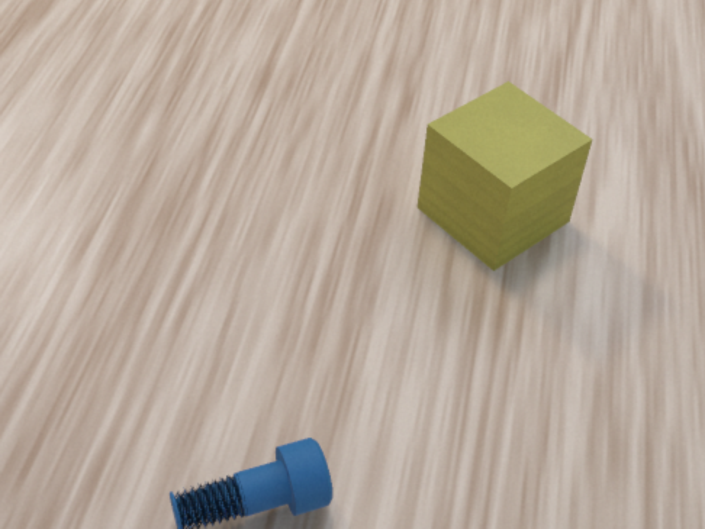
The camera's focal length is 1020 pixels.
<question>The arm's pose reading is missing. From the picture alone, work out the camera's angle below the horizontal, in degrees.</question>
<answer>48 degrees</answer>
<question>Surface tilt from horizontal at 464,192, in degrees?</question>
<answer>90 degrees</answer>
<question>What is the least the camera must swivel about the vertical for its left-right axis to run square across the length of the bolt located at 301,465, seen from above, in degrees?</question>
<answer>67 degrees</answer>
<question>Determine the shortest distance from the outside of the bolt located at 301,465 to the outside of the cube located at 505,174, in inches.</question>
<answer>3.1in</answer>
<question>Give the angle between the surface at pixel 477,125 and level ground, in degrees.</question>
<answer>0 degrees</answer>
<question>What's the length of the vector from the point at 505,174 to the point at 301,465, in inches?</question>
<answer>3.7in</answer>
